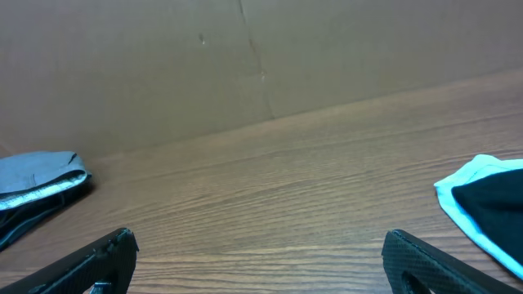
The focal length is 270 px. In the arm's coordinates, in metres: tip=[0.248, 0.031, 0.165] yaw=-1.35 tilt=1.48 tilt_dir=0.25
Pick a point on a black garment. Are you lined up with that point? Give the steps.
Black garment: at (489, 197)
Where the gripper would land if lowered straight down: below the picture
Offset right in the picture: about 0.191 m
Offset up in the picture: about 0.140 m
Picture right, in the arm's axes = (cos(yaw), sin(yaw)) = (cos(-1.35), sin(-1.35)) = (0.219, -0.976)
Picture up, in the arm's axes = (-sin(yaw), cos(yaw)) = (0.976, 0.219)
Move = offset right * picture right + offset up * picture up = 0.191 * (0.219, -0.976) + 0.140 * (0.976, 0.219) = (0.178, -0.156) m
New position = tip + move = (0.248, 0.031) + (0.178, -0.156) = (0.426, -0.125) m
Length of the move = sqrt(0.178^2 + (-0.156)^2) = 0.237 m
Lined up (within 0.02 m)? 0.237 >= 0.02, so no
